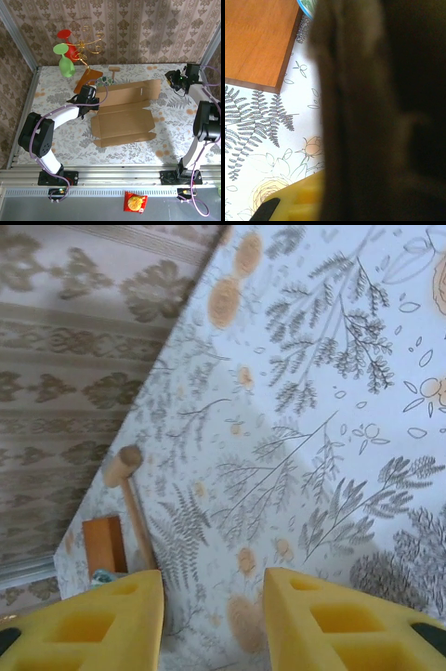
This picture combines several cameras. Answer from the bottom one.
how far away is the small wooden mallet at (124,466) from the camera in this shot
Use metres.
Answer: 0.419m
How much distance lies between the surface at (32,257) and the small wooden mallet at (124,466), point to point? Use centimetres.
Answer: 22.9cm
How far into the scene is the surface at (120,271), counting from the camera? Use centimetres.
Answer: 30.0cm
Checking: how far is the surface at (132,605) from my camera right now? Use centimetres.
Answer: 7.1cm
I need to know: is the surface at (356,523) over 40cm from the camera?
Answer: nope
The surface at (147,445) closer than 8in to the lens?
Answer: nope
